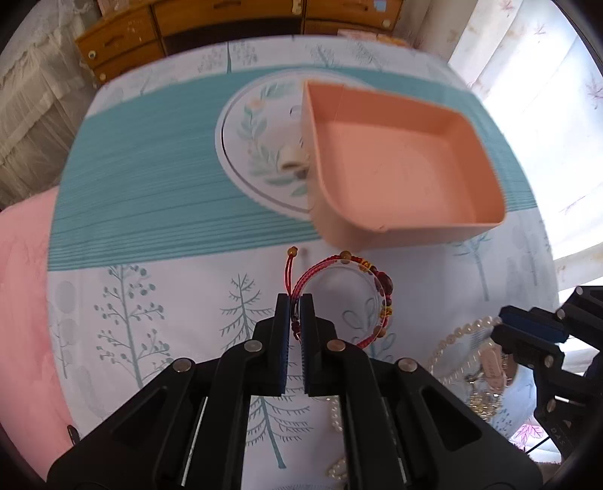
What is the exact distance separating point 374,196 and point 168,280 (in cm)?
17.6

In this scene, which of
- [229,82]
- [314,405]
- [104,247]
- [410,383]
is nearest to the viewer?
[410,383]

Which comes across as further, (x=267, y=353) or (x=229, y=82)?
(x=229, y=82)

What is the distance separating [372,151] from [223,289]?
0.173 m

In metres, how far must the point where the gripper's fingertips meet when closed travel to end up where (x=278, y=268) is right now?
0.036

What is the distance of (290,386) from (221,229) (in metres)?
0.125

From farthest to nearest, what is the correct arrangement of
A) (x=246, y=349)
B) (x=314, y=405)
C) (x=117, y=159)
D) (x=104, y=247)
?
1. (x=117, y=159)
2. (x=104, y=247)
3. (x=314, y=405)
4. (x=246, y=349)

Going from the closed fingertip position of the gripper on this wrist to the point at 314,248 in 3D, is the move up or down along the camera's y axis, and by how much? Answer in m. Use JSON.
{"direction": "up", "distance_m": 0.027}

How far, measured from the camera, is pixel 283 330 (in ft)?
0.303

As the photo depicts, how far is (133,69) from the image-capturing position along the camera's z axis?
24.2cm

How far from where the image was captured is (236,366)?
6.8 centimetres

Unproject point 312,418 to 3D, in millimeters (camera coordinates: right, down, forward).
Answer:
(12, 131, 129)

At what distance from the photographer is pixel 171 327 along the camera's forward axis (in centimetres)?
14.3

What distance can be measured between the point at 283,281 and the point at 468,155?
8.71 inches

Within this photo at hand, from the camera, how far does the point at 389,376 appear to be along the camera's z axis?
0.067 m

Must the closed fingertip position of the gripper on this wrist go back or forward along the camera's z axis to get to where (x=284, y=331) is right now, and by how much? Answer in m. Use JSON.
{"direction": "back", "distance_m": 0.039}

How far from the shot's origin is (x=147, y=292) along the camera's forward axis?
0.489 ft

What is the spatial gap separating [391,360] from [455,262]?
10.3 cm

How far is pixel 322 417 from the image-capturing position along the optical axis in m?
0.129

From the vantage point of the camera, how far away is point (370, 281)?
162 millimetres

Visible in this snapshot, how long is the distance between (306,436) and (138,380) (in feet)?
0.450

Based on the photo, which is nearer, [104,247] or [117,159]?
[104,247]

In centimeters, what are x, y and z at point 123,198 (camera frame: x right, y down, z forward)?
(-16.2, -3.6, 17.1)

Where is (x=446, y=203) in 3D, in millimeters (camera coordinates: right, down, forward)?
(144, -32, 186)

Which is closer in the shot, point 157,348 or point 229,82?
point 157,348

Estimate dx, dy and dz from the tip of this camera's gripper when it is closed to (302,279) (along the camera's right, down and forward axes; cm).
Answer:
(0.4, -0.7, 2.3)

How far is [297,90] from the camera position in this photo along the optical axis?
8.67 inches
